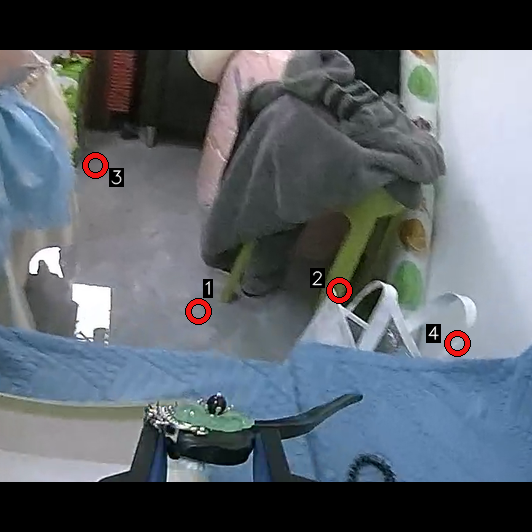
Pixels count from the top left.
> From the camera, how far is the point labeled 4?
Looks like 26.0 in.
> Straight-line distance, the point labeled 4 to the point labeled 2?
Around 11.9 in, point to point.
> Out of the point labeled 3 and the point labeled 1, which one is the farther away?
It would be the point labeled 3.
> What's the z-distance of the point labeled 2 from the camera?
Roughly 35.8 in from the viewpoint.
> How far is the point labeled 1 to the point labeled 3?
Around 28.2 in, point to point.
